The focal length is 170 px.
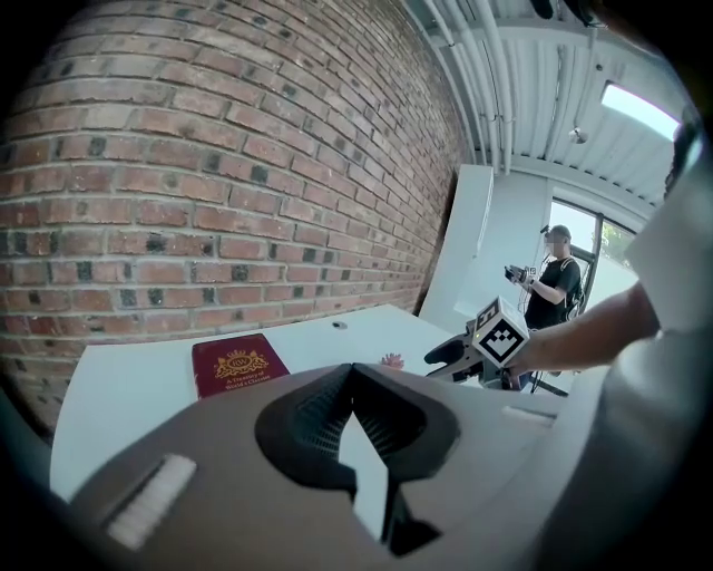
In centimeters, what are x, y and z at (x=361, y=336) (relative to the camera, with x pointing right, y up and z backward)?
(2.6, -18.3, -57.2)

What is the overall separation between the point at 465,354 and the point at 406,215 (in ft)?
2.438

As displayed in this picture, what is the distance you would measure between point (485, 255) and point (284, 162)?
8.451 feet

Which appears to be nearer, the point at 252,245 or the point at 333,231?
the point at 252,245

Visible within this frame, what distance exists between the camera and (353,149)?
45.9 centimetres

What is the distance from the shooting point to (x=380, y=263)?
31.23 inches

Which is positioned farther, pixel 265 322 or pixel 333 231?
pixel 333 231

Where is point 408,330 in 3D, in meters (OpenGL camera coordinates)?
(0.238, -0.205, -0.706)

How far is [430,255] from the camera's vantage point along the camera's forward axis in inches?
51.38

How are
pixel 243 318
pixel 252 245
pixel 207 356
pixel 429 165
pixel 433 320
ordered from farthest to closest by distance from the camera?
pixel 433 320, pixel 429 165, pixel 243 318, pixel 252 245, pixel 207 356

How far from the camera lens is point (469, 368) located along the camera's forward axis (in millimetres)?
231

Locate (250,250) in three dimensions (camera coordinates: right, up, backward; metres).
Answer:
(-0.250, 0.081, -0.364)

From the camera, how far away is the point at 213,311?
1.108 feet

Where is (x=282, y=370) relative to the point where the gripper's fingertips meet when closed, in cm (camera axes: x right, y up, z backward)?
(-14.2, -10.9, -17.0)

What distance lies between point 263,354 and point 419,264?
113.1cm

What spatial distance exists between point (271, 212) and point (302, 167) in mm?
145

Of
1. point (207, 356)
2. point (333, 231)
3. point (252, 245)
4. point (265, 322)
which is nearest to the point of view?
point (207, 356)

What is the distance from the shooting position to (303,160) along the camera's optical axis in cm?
36.8

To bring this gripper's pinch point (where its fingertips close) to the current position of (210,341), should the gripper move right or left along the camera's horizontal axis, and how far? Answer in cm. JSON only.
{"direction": "left", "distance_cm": 30.5}

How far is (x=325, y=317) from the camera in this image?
2.085 feet

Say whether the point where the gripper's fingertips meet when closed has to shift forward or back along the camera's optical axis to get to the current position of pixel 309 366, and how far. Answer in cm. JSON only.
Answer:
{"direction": "forward", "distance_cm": 26.0}

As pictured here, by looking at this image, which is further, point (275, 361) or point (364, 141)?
point (364, 141)

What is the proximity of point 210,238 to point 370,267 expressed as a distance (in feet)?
1.934

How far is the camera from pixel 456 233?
1163mm

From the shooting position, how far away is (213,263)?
310mm

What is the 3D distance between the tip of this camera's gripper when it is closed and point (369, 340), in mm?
469

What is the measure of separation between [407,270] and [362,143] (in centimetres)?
76.2
